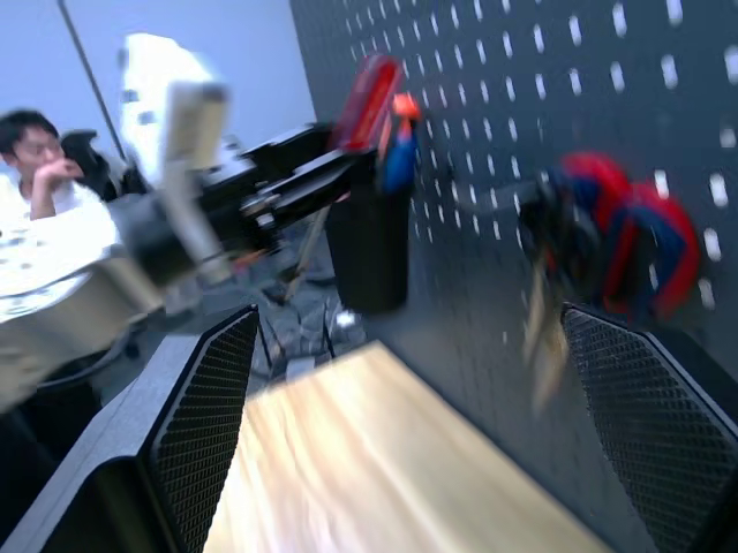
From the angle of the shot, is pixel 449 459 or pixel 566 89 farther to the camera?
pixel 449 459

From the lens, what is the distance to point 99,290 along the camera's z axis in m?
0.203

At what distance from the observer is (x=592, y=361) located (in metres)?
0.095

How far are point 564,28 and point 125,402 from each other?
23.3cm

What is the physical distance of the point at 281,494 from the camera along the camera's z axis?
17.21 inches

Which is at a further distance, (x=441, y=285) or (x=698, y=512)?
(x=441, y=285)

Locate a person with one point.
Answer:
[36, 150]

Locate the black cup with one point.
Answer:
[369,248]

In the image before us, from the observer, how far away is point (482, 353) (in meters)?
0.385

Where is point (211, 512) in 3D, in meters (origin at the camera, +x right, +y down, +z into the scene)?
(-0.026, 0.040, 0.076)

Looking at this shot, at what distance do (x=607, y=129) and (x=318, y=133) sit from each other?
0.149 meters

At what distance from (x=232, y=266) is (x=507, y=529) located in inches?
11.82

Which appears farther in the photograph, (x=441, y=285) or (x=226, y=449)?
(x=441, y=285)

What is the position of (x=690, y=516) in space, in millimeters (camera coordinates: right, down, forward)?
(49, 36, 67)

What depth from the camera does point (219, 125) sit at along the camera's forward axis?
6.98 inches

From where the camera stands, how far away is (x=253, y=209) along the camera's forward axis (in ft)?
0.726

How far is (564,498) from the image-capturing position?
0.349 metres

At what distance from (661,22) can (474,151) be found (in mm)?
133

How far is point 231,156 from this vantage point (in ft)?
0.719
